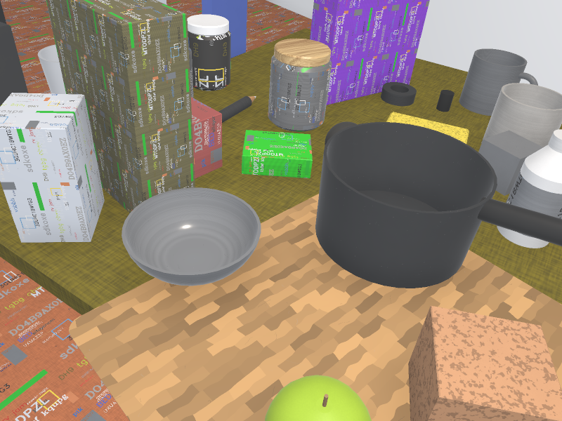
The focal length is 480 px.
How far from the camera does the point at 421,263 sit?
17.62 inches

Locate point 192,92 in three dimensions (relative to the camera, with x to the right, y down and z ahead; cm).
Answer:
(-13.7, -18.1, 73.6)

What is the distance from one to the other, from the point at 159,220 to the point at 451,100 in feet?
1.78

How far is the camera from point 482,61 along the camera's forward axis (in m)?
0.77

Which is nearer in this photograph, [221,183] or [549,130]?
[221,183]

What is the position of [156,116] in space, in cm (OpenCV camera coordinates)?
(-11.7, -8.8, 44.8)

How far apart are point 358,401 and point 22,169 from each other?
0.35 metres

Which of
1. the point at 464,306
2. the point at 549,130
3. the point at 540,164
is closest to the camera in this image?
the point at 464,306

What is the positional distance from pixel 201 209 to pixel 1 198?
0.23 metres

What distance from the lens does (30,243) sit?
1.585 feet

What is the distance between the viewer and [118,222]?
51.8 cm

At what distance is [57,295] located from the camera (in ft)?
1.52

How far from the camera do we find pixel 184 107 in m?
0.47

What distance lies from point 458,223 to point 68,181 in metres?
0.36

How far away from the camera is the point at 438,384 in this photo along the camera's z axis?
0.991 ft

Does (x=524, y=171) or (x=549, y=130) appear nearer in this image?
(x=524, y=171)

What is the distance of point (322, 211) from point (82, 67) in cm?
27.8

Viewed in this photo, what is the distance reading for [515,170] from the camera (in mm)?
591

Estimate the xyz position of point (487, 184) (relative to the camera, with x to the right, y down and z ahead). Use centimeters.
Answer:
(20.6, -2.6, 47.7)

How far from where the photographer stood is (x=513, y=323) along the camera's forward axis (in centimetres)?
34.6

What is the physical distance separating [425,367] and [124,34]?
0.35m

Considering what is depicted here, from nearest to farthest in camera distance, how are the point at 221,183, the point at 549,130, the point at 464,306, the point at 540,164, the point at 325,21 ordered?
the point at 464,306, the point at 540,164, the point at 221,183, the point at 549,130, the point at 325,21
